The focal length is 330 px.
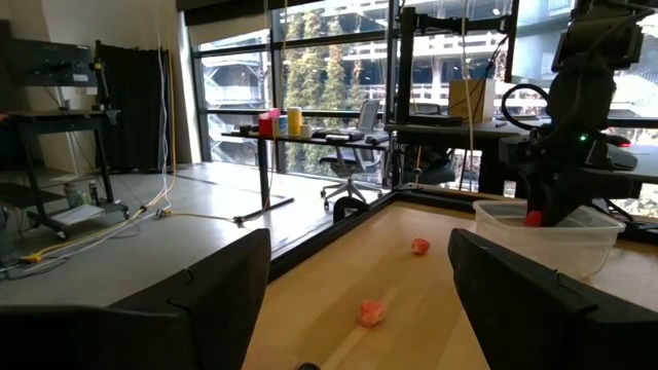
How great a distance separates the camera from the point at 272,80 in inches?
151.44

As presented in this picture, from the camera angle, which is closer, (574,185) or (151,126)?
(574,185)

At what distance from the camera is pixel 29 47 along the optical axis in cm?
227.1

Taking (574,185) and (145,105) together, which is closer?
(574,185)

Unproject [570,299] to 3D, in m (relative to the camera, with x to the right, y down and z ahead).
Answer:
(0.045, 0.021, 0.062)

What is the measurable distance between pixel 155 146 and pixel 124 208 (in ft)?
5.021

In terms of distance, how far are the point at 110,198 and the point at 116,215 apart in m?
0.153

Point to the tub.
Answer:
[551,235]

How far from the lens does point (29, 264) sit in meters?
2.108

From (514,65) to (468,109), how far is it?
0.192 meters

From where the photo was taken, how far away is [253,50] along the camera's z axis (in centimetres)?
387.5

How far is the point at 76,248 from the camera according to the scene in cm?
233.0

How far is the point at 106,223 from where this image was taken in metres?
2.747

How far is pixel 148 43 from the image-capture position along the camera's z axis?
402.3 centimetres

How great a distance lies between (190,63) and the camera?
4.320 meters

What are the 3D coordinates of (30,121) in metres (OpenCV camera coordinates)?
(-2.130, -0.473, 2.328)

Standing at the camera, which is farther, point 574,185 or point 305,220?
point 305,220

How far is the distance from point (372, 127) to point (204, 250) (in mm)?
1615
